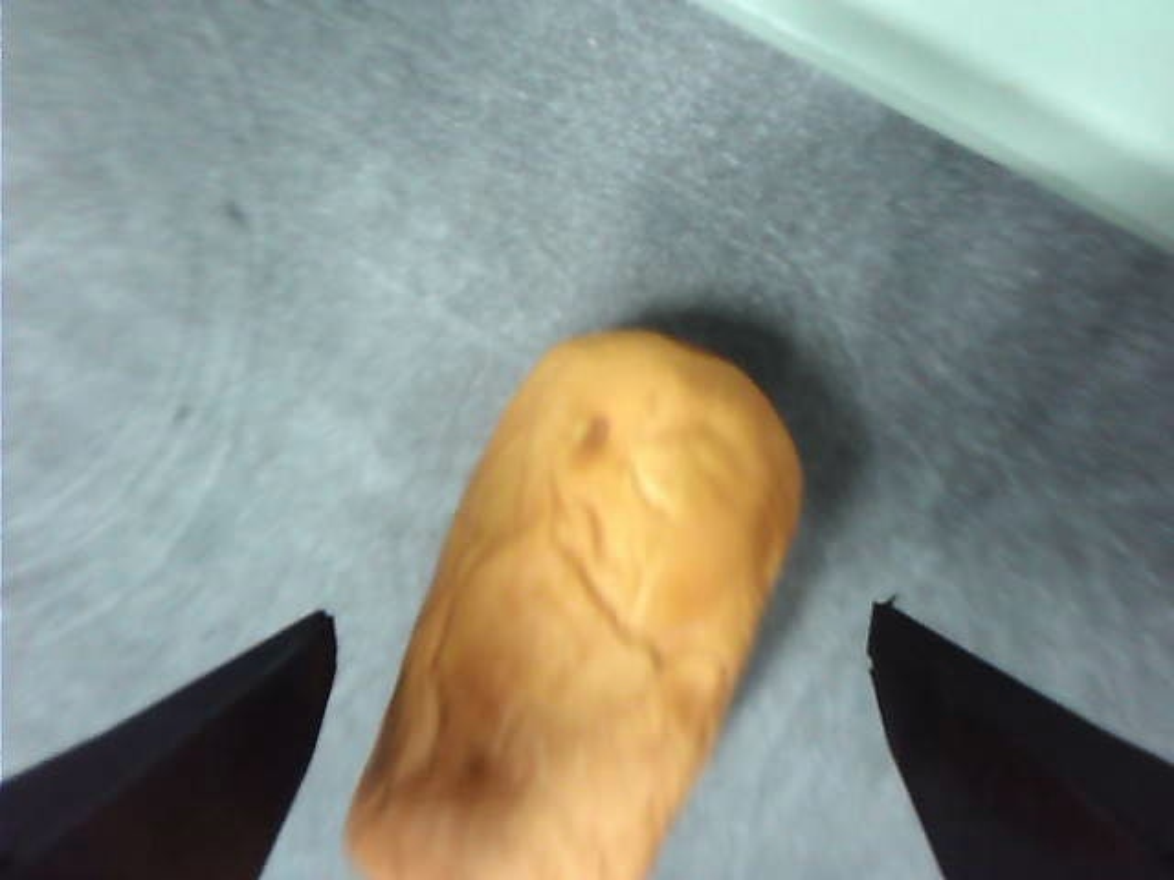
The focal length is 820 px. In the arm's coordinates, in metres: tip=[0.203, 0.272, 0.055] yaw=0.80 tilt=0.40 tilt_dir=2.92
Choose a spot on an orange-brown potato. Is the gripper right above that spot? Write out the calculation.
Orange-brown potato: pixel (626, 521)
Going straight down, the gripper lands at: (608, 635)
Gap right in the image ≈ 0.005 m
Gap up in the image ≈ 0.019 m
Image right, in the arm's axes = (cos(yaw), sin(yaw)) = (cos(0.80), sin(0.80)) = (0.697, 0.717)
Image up, in the arm's axes = (-sin(yaw), cos(yaw)) = (-0.717, 0.697)
Move = gap right · image right + gap up · image up = 0.005 · (0.697, 0.717) + 0.019 · (-0.717, 0.697) = (-0.010, 0.017) m
New position = tip + move = (0.203, 0.272) + (-0.010, 0.017) = (0.193, 0.289) m
Distance to move = √((-0.010)² + 0.017²) = 0.01972 m
Lined up (within 0.02 m)? 0.01972 < 0.02, so yes
